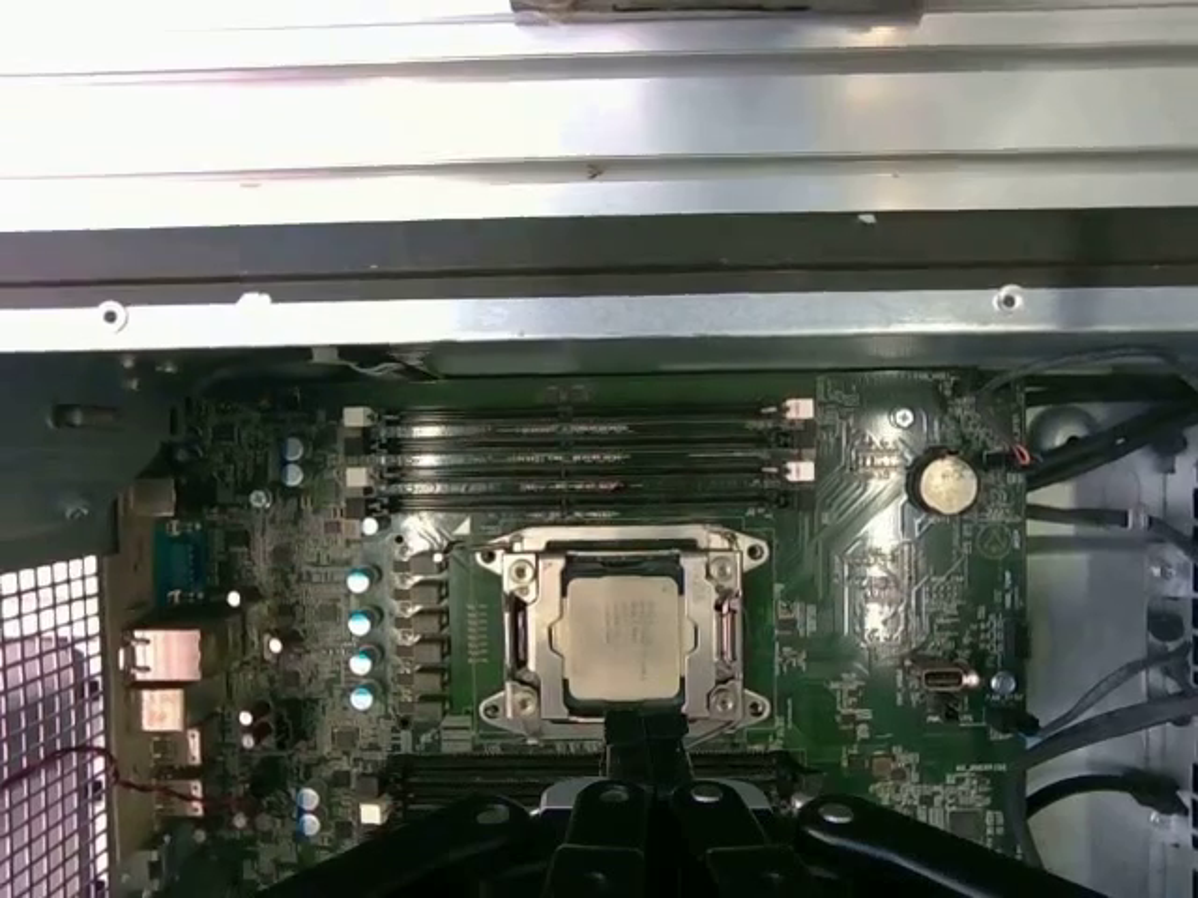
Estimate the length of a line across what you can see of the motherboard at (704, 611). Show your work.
Real size ≈ 30.4 cm
Opposite edges: (128, 646), (1023, 593)
Size in pixels = √((1023 - 128)² + (646 - 593)²) = 897 px
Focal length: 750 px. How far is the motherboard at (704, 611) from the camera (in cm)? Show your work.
Depth = focal length × real size / size in pixels = 750 × 30.4 / 897 = 25.4 cm
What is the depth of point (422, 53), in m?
0.285
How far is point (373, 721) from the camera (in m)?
0.266
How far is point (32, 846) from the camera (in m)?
0.202
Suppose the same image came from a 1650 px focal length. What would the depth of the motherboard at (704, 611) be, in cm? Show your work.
Depth = focal length × real size / size in pixels = 1650 × 30.4 / 897 = 55.9 cm
